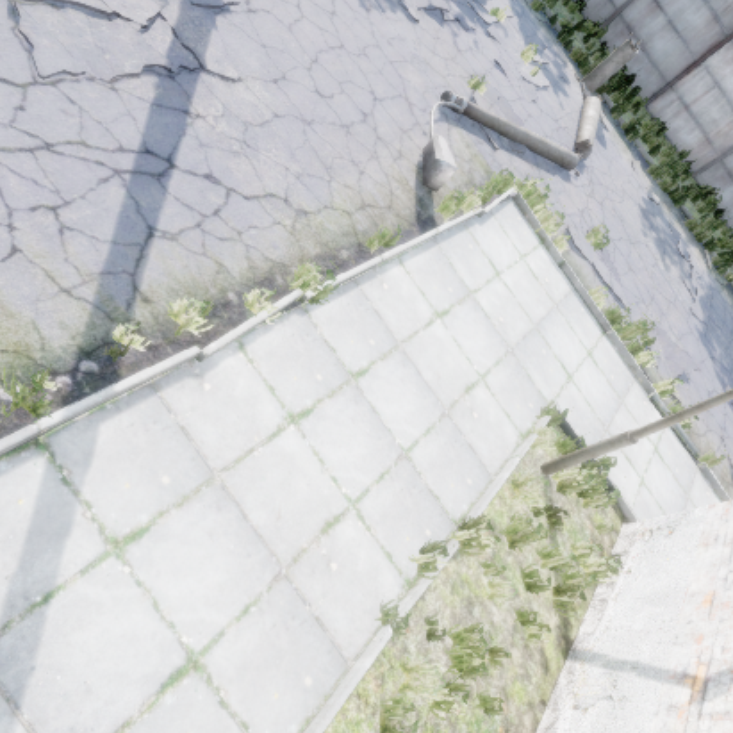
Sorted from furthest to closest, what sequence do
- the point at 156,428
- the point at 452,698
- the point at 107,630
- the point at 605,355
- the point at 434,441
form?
the point at 605,355, the point at 434,441, the point at 452,698, the point at 156,428, the point at 107,630

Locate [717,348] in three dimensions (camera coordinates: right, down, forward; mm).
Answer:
(8480, -407, 14110)

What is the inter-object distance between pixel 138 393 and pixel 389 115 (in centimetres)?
655

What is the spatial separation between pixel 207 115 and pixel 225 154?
54cm

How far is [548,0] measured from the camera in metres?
17.7

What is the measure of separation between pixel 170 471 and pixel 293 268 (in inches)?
110

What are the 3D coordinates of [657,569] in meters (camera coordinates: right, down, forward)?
(3.50, 2.47, 6.95)

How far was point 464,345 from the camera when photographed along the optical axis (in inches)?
308

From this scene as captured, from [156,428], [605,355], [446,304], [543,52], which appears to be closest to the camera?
[156,428]

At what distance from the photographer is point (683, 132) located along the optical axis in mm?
19549

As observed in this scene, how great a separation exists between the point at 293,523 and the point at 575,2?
832 inches

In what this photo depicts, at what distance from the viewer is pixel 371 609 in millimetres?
5197

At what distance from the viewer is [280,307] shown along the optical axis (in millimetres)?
5877

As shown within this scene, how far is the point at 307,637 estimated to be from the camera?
185 inches

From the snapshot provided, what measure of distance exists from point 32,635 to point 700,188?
2053 centimetres

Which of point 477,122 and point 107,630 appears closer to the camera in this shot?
point 107,630

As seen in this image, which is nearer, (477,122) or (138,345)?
(138,345)

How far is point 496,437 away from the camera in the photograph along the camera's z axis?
24.3 feet

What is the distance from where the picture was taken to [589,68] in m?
16.7

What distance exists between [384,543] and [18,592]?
3.15m

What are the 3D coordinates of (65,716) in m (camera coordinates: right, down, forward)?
(-1.92, 2.22, 3.51)

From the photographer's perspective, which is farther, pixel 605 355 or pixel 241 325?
pixel 605 355

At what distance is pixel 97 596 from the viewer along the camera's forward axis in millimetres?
3895
